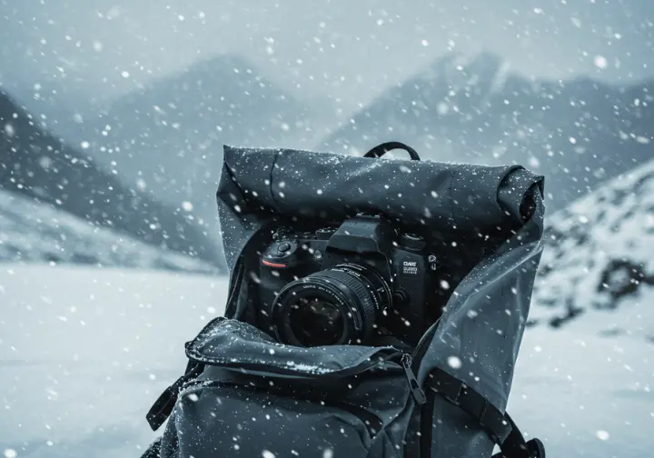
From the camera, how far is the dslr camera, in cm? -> 69.3 centimeters
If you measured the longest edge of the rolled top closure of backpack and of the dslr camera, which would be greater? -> The rolled top closure of backpack
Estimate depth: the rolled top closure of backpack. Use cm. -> 76.4 centimeters
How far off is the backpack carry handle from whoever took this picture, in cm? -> 83.1 centimeters
